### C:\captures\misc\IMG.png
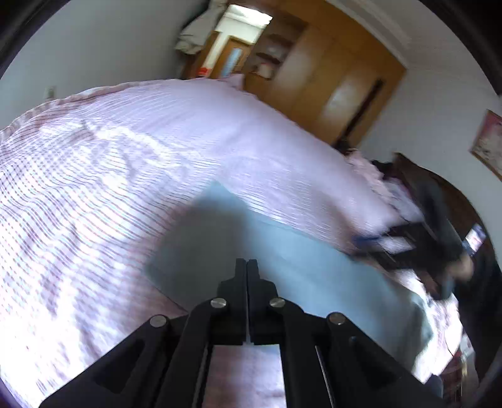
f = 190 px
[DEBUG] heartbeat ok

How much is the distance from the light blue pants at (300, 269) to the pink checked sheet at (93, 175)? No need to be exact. Approximately 26 cm
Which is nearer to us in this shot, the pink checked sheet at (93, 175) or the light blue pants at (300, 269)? The pink checked sheet
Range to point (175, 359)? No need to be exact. Approximately 5 cm
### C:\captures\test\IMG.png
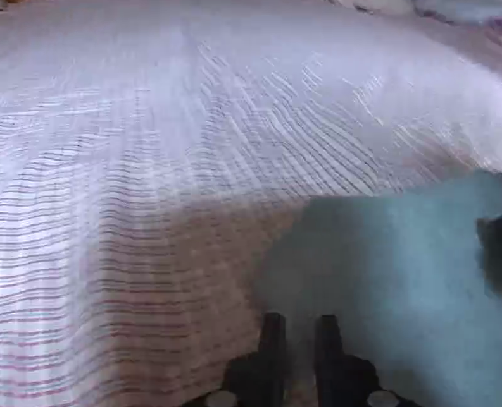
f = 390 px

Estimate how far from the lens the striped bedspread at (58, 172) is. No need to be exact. Approximately 28 cm
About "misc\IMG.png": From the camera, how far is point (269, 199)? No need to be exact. Approximately 30 cm
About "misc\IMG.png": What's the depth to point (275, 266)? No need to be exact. Approximately 20 cm
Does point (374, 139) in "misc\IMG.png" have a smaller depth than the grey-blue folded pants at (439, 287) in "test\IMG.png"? Nope
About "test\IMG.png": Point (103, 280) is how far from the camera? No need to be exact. Approximately 20 cm
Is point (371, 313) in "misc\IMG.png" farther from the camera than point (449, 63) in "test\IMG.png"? Nope
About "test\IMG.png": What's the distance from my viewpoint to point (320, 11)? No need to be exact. Approximately 88 cm
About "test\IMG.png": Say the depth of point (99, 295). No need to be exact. Approximately 19 cm
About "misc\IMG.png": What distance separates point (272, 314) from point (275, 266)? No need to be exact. Approximately 13 cm
